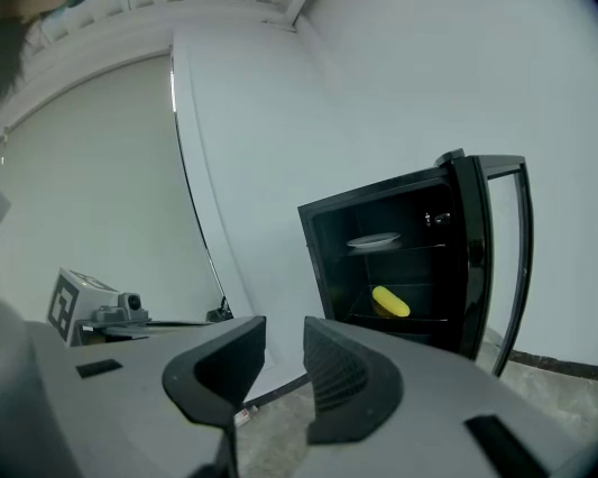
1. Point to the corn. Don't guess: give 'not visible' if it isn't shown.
(392, 301)
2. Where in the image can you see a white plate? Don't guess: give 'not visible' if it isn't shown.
(375, 241)
